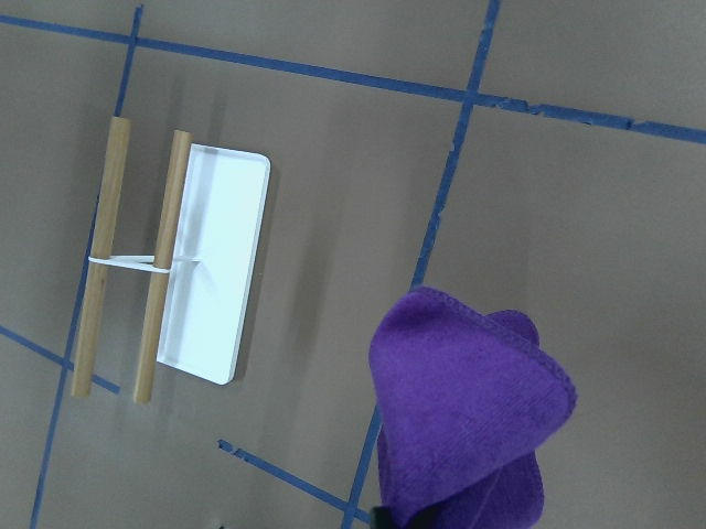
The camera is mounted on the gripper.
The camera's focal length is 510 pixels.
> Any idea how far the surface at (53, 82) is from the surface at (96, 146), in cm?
11.5 cm
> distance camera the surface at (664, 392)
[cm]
38.9 cm
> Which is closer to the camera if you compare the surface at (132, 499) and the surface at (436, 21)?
The surface at (436, 21)
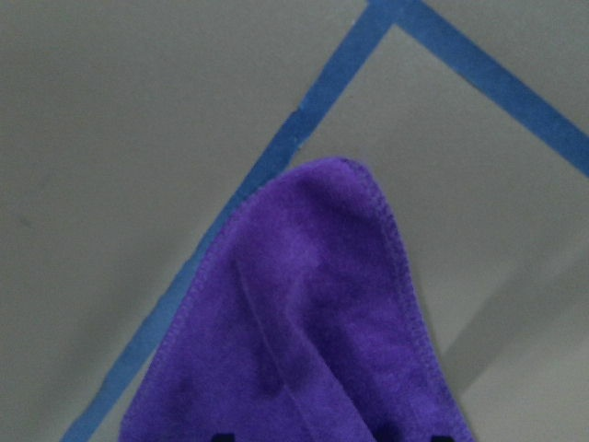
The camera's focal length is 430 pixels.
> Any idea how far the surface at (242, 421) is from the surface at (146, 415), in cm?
4.0 cm
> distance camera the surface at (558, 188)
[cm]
14.6 cm
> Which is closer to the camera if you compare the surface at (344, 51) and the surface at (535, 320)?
The surface at (344, 51)
